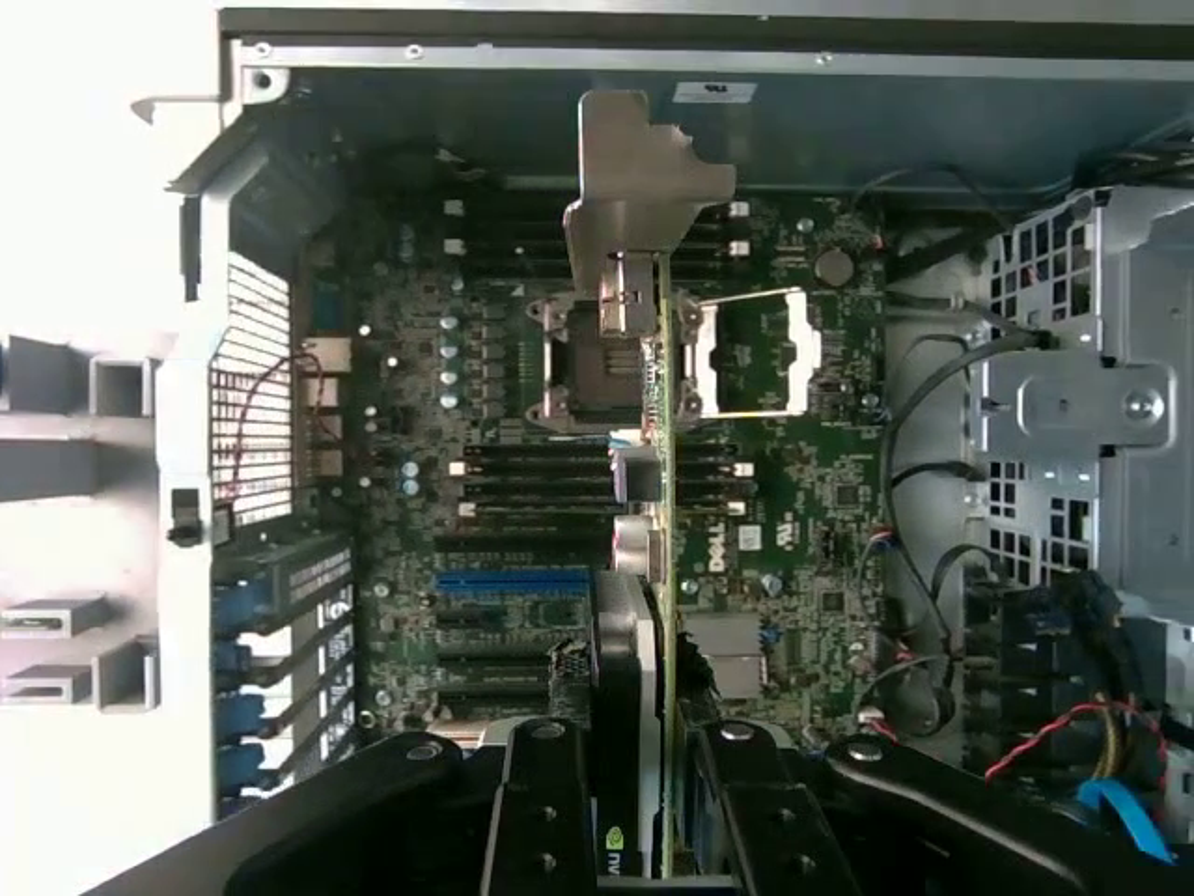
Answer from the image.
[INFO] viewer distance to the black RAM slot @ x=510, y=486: 38.6 cm.
